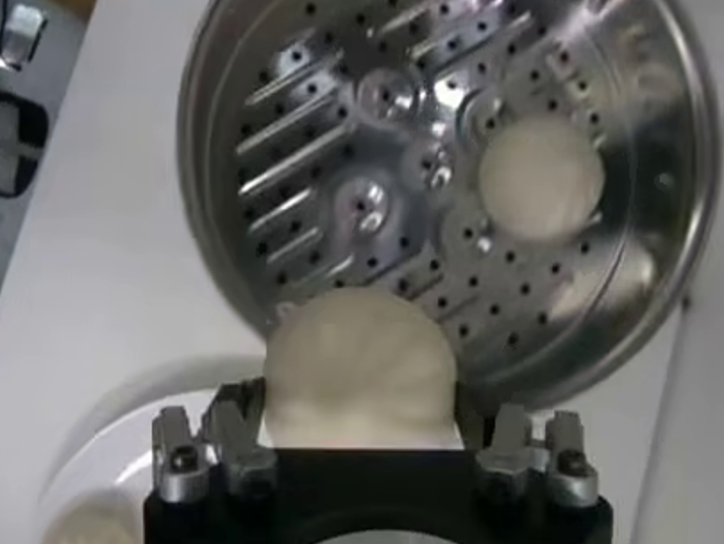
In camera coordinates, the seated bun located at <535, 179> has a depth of 0.355m.
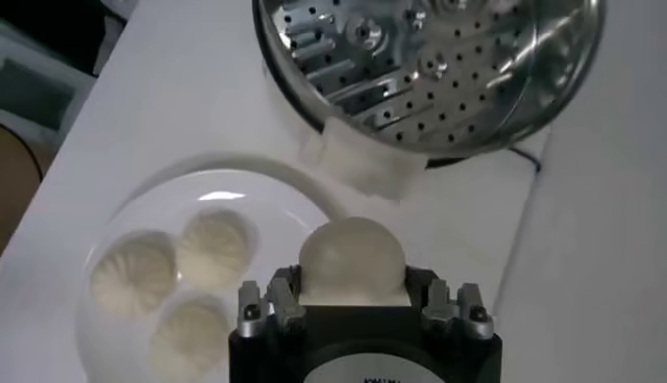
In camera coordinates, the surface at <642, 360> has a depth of 0.524m.
